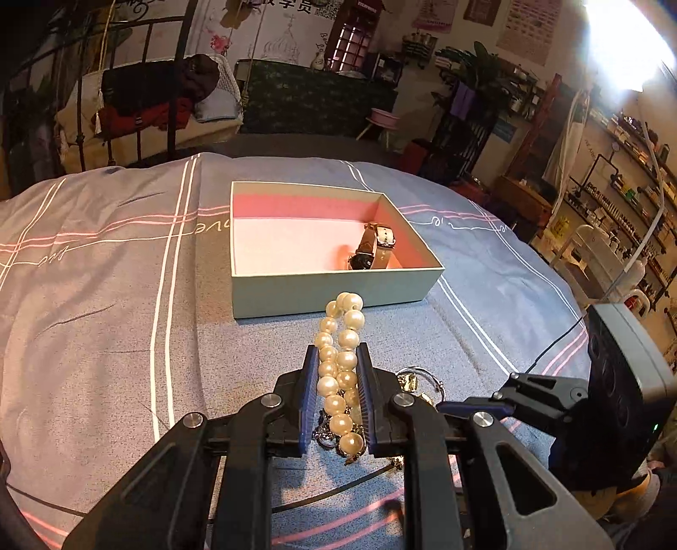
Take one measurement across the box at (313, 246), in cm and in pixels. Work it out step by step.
Actual size ≈ 20.8 cm
Opposite edges: (230, 250), (424, 242)
Apparent size = sqrt((424 - 230)^2 + (250 - 242)^2) = 194 px
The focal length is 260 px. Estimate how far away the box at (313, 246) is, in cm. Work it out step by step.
Depth = focal length * actual size / apparent size = 260 * 20.8 / 194 = 27.9 cm
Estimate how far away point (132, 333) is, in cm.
16.2
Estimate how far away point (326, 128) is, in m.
2.426
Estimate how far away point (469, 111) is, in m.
1.522
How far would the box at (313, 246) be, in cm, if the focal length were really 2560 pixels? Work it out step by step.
Depth = focal length * actual size / apparent size = 2560 * 20.8 / 194 = 274.5 cm
